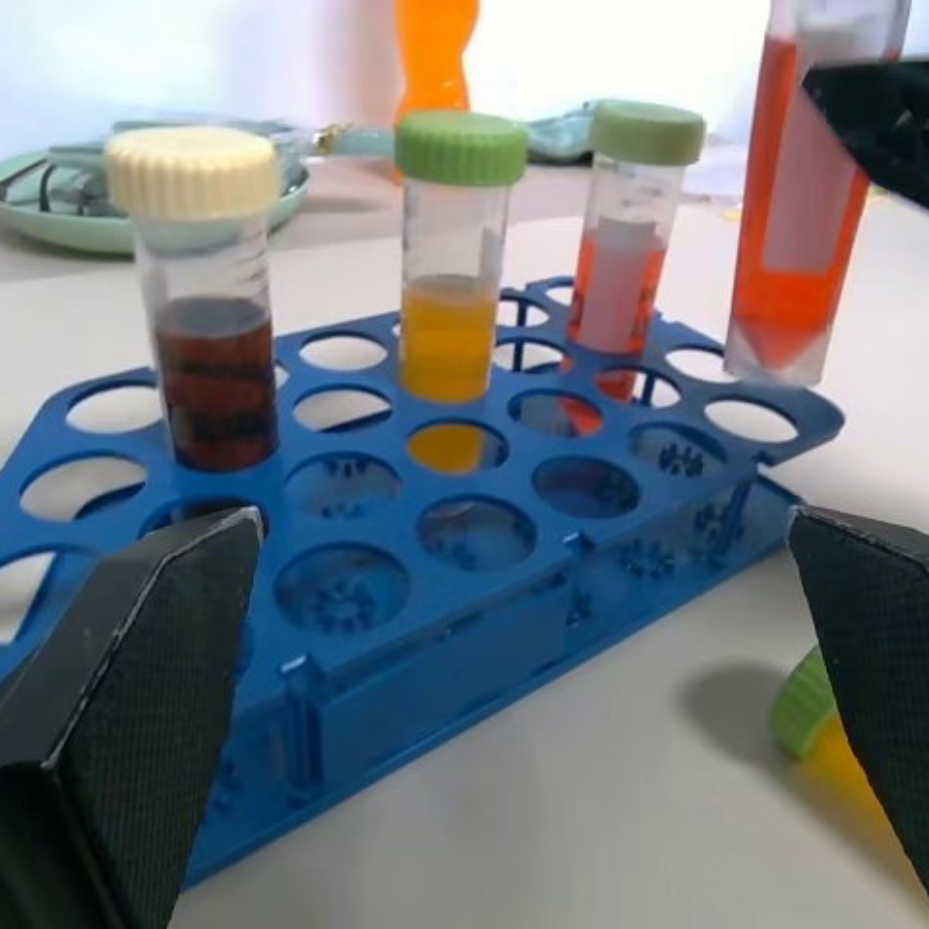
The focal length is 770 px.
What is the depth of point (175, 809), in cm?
7.2
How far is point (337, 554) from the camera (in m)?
0.177
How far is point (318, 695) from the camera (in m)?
0.148
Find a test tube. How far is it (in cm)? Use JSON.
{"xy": [194, 188], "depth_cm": 15.0}
